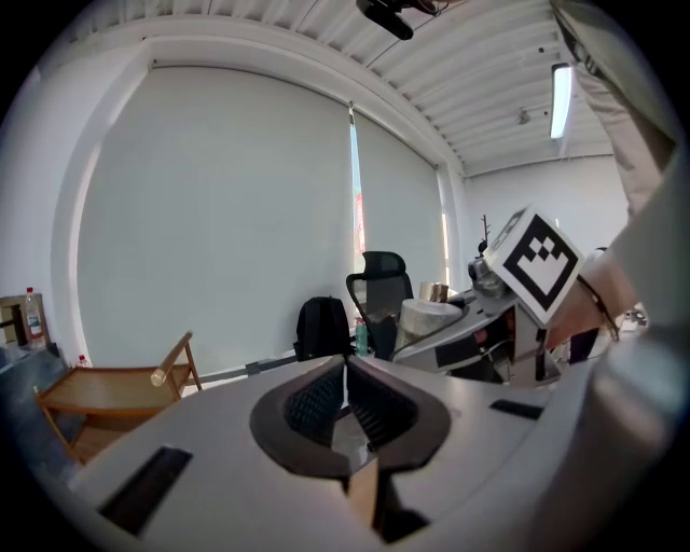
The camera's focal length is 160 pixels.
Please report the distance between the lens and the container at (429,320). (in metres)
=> 0.14
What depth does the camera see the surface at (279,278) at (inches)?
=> 37
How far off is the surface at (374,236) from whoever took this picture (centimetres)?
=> 139
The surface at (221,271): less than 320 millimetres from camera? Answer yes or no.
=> no
